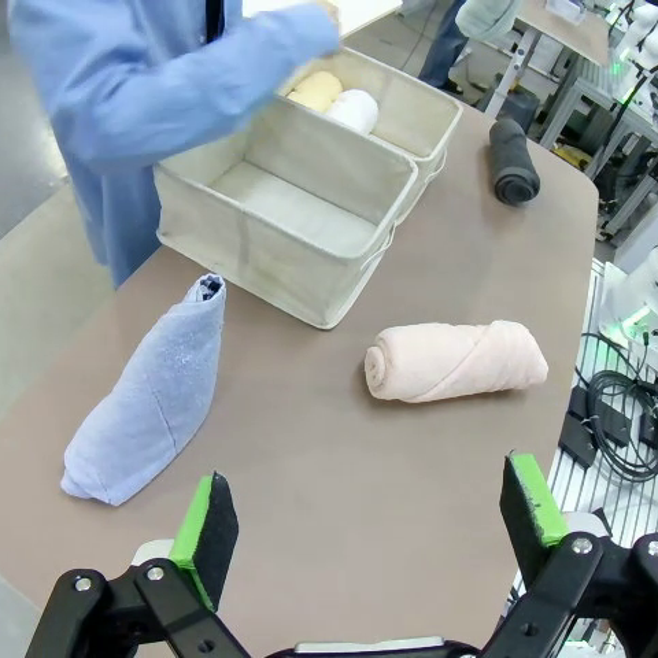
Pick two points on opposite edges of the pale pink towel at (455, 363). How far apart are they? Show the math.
True span ≈ 8.5 cm
Edges: (451, 325), (459, 396)
Span in the image = sqrt((459 - 451)^2 + (396 - 325)^2) = 71 px
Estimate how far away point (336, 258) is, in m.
0.51
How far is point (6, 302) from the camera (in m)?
1.47
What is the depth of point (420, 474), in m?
0.55
